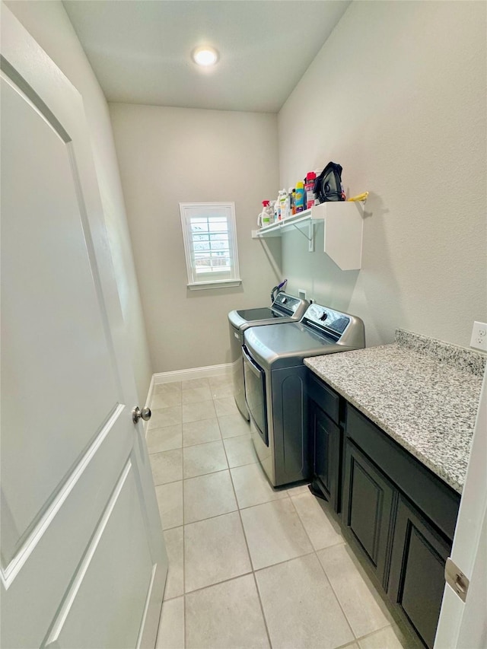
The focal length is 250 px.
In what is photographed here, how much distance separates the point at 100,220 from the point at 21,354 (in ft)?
1.87

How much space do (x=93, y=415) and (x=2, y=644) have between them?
0.40 metres

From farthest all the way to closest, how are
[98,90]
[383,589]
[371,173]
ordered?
[98,90] → [371,173] → [383,589]

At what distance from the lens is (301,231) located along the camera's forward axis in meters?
2.42

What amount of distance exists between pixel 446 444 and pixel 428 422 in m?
0.10

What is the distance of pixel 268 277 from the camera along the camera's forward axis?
3.08 meters

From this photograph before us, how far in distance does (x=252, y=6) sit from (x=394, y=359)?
216 centimetres

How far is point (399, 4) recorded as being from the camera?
4.02 ft

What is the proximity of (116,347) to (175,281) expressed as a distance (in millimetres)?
2059

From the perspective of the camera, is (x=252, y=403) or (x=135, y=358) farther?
(x=135, y=358)

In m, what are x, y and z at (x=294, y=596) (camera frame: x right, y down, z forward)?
(0.22, 1.20, 1.12)

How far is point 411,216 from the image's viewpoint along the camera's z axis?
131cm

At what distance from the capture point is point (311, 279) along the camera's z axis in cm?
238

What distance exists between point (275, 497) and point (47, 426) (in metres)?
1.51

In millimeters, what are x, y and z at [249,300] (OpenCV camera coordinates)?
(69, -287, 3092)

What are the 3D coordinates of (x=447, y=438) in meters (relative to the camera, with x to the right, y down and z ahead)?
(0.60, 0.34, 0.75)

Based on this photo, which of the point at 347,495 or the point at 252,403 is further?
the point at 252,403

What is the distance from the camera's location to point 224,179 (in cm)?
271

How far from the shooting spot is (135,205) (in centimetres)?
257

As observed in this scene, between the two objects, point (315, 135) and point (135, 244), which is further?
point (135, 244)

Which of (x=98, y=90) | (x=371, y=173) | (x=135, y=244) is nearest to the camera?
(x=371, y=173)

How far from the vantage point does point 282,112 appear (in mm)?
2551

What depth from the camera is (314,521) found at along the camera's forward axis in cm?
144
